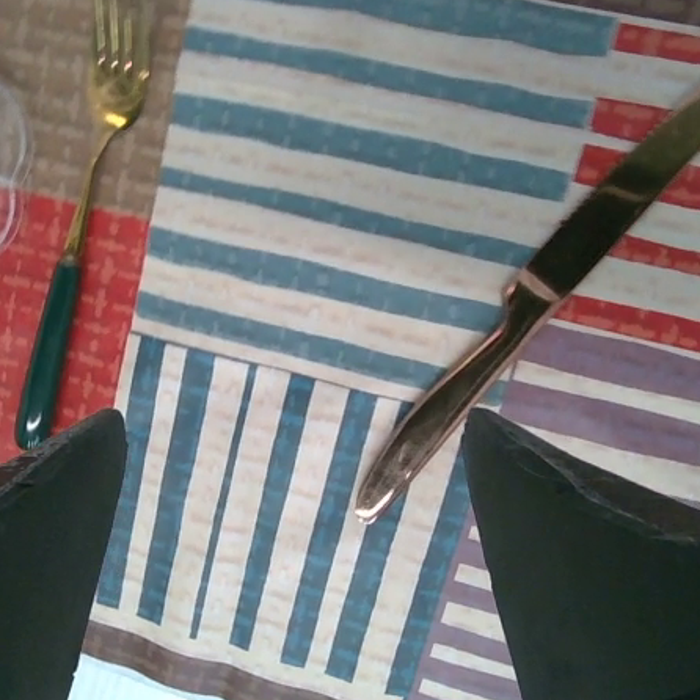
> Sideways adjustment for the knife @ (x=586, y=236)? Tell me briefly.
Roughly 104 mm to the right.
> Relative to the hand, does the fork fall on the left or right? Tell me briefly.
Left, as far as I can tell.
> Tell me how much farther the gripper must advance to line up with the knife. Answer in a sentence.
I'd say 86 mm.
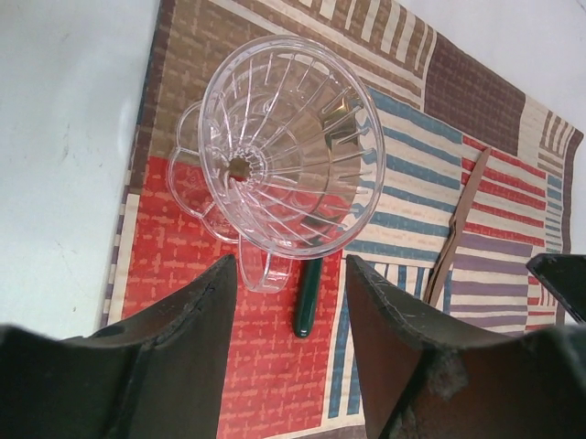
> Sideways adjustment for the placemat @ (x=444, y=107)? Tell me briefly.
Roughly 157 mm to the right.
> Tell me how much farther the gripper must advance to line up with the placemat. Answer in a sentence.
I'd say 240 mm.
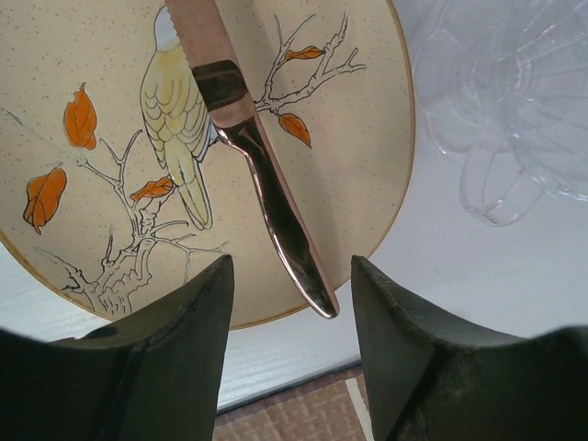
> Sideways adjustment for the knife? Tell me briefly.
Roughly 37 mm to the left.
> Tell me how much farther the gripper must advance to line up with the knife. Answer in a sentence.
I'd say 71 mm.
